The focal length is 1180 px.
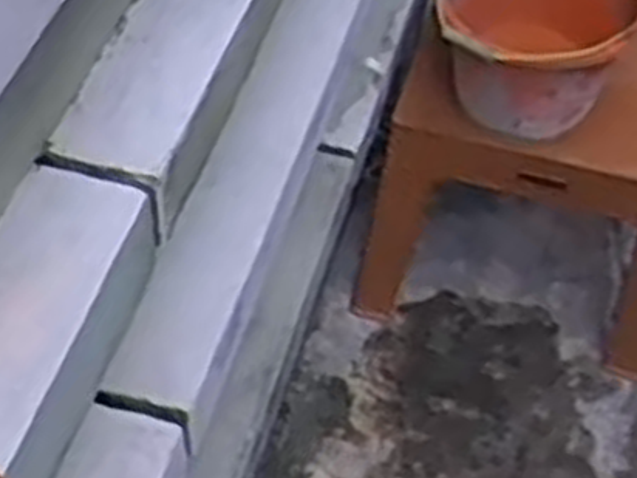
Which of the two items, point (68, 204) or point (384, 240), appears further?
point (384, 240)

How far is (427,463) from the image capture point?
1.836m

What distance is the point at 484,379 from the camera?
194.3cm

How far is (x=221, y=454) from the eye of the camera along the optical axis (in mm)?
1273

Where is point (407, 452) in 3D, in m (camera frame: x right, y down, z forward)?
(0.137, 0.331, 1.849)

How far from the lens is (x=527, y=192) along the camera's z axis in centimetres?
170.2

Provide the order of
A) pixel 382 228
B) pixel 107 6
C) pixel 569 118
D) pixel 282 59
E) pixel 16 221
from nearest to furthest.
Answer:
pixel 16 221 < pixel 107 6 < pixel 282 59 < pixel 569 118 < pixel 382 228

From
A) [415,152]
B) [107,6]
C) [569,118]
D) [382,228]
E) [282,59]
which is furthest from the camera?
[382,228]

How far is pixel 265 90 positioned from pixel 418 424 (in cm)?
84.5

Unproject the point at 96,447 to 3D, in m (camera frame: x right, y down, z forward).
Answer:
(-0.175, 0.164, 0.921)

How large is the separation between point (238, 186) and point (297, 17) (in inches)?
9.75

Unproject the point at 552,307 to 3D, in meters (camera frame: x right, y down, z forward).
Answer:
(0.390, 0.113, 2.007)

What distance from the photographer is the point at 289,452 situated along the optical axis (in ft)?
6.057

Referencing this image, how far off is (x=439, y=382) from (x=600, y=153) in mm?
495

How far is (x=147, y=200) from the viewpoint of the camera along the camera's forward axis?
0.770 metres

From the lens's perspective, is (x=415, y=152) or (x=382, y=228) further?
(x=382, y=228)

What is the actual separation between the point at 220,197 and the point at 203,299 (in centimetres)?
10.6

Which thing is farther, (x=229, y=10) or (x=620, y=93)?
(x=620, y=93)

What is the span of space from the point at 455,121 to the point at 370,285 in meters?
0.498

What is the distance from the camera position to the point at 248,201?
1.148 m

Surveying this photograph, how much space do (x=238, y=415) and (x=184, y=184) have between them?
0.530 metres

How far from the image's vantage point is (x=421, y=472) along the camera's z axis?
1.827 metres

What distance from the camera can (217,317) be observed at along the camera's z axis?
3.582 feet
